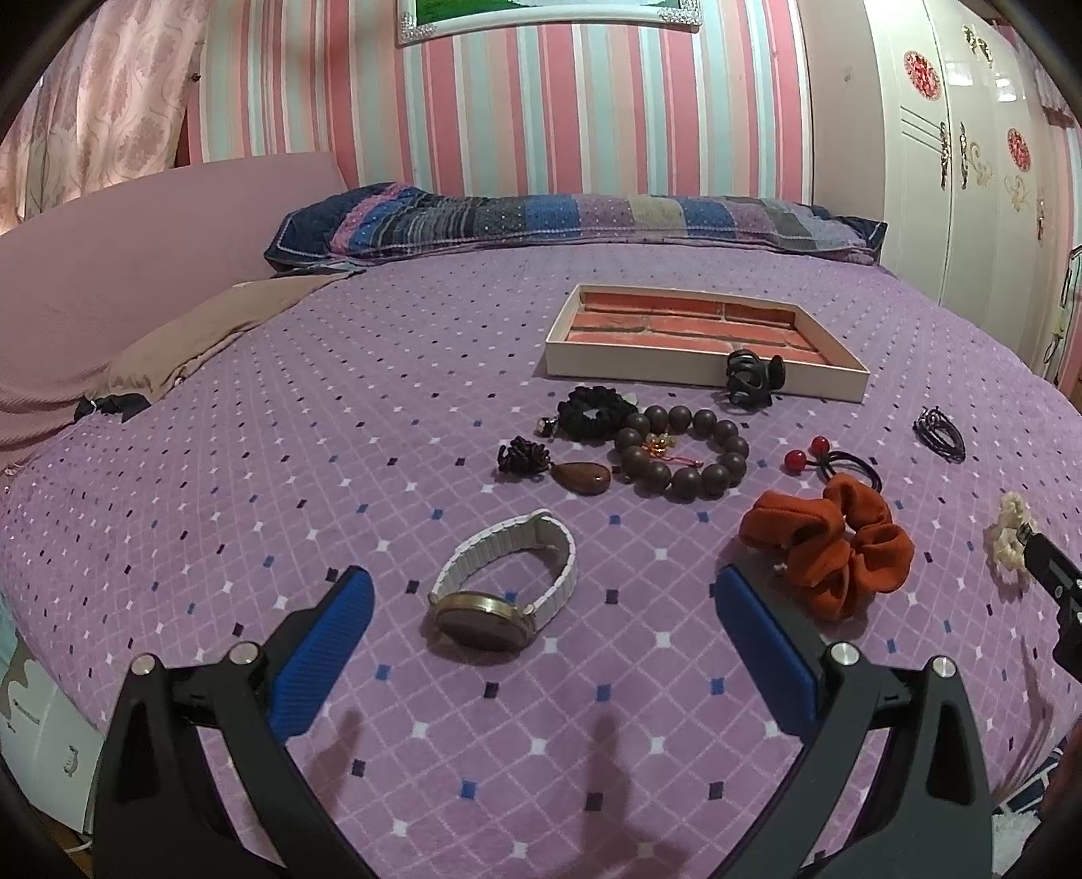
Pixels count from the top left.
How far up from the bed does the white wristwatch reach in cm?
In this pose, the height of the white wristwatch is 2.6 cm.
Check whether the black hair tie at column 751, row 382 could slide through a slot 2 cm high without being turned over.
no
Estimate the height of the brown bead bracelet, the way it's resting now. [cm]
As it sits, the brown bead bracelet is 1.5 cm tall.
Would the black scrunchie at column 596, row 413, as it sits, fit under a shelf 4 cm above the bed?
yes
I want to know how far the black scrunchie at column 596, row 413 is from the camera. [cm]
The black scrunchie at column 596, row 413 lies at roughly 30.2 cm from the camera.
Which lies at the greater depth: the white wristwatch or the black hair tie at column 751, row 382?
Out of the white wristwatch and the black hair tie at column 751, row 382, the one further from the camera is the black hair tie.
